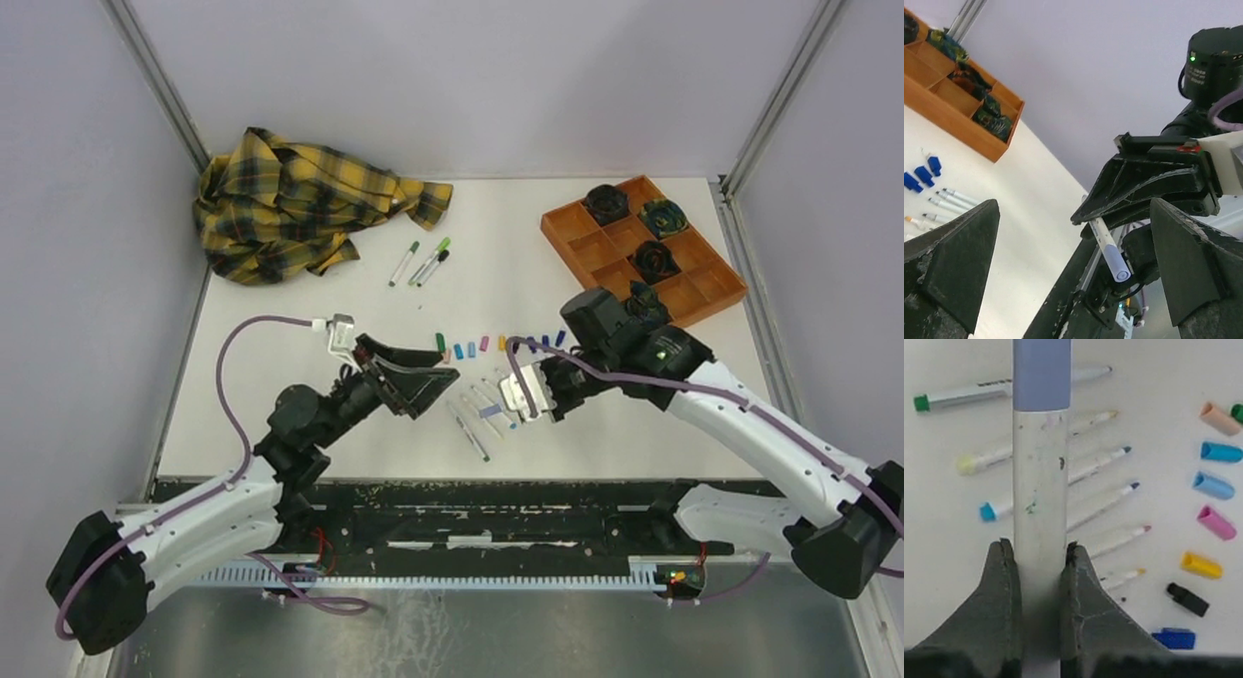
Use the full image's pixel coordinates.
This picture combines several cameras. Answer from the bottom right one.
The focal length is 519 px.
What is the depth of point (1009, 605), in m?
0.097
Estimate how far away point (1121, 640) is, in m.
0.080
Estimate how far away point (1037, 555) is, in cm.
12.1
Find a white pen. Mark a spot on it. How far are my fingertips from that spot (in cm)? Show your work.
Where the fingertips would meet: at (1045, 551), depth ≈ 14.9 cm
White pen: at (1038, 472), depth ≈ 11.5 cm
Forward = object depth - fingertip depth = 11.5 - 14.9 = -3.4 cm
Right of the fingertips ≈ -0.1 cm
Down from the fingertips ≈ -2.1 cm
Total distance = sqrt(forward^2 + right^2 + down^2) = sqrt((-3.4)^2 + (-0.1)^2 + (-2.1)^2) = 4.0 cm
